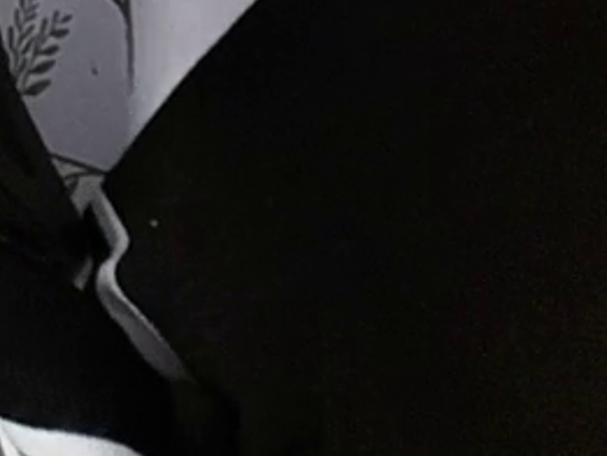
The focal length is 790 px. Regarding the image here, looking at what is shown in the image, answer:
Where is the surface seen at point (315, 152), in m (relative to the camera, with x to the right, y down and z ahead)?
(0.002, -0.010, 0.103)

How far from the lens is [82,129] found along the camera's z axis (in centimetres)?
13.2

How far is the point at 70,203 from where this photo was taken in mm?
121

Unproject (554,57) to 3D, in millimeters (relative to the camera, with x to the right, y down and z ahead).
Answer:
(30, -19, 88)

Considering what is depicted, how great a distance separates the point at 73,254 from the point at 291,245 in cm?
3.4

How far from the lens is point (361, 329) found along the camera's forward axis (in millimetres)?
97

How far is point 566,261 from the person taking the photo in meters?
0.085

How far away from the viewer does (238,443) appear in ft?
0.338

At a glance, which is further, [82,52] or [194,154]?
[82,52]

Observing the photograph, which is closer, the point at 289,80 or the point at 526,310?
the point at 526,310

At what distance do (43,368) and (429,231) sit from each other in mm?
52

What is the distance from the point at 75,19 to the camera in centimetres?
13.8

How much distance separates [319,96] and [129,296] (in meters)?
0.040

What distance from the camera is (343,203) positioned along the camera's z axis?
10.0cm

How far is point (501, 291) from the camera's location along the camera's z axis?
88 mm

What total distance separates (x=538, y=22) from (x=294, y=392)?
0.054 metres

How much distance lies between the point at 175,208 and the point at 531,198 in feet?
0.170

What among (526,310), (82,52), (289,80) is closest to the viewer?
(526,310)

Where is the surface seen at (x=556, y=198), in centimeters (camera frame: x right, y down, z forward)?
(2.8, -0.3, 8.6)

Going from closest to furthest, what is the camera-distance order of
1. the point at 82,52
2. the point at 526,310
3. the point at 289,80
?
the point at 526,310 < the point at 289,80 < the point at 82,52

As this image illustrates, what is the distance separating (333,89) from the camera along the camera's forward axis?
0.104 meters

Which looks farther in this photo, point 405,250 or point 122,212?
point 122,212

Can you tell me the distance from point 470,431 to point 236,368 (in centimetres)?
3.3
